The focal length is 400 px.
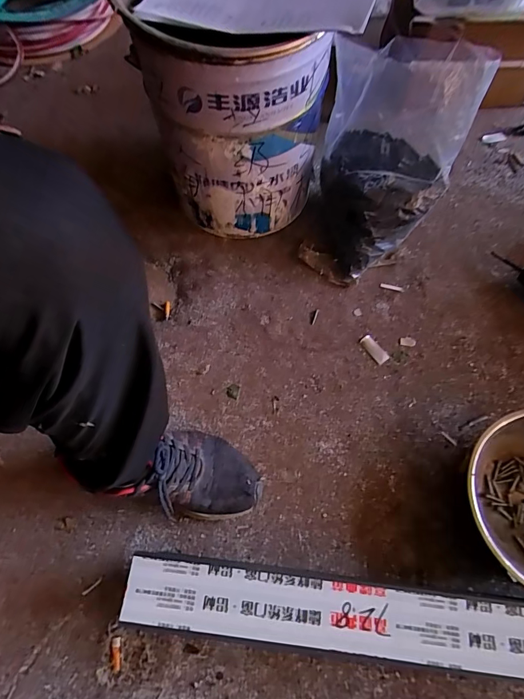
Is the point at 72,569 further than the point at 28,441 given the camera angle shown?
No

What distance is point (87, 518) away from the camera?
1.888ft

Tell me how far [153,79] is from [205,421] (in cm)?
49.7

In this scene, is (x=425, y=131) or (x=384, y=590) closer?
(x=384, y=590)

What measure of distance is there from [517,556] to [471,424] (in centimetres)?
18.4

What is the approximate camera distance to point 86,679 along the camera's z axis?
0.50 m

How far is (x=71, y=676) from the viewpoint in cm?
50.0

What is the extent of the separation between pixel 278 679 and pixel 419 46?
0.88 m

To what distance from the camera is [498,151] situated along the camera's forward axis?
86.5 cm

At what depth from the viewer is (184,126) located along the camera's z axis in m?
0.58

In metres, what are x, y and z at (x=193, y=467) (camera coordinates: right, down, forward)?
(-0.093, 0.159, 0.544)

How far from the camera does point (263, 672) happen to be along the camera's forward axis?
0.50 m

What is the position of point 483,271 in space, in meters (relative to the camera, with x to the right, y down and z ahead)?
(0.408, -0.144, 0.742)

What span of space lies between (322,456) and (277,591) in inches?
8.17

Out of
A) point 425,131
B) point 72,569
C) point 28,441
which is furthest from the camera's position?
point 425,131

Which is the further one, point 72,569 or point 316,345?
point 316,345

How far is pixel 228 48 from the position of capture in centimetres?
47.3

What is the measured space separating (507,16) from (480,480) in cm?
75.3

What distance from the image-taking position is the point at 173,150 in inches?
25.34

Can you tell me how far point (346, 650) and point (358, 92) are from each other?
2.475 ft

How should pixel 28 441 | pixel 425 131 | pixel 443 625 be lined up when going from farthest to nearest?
pixel 425 131 → pixel 28 441 → pixel 443 625

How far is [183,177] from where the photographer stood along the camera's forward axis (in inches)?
26.95

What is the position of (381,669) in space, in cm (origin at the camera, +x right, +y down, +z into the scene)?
(14.8, 39.8, 50.1)
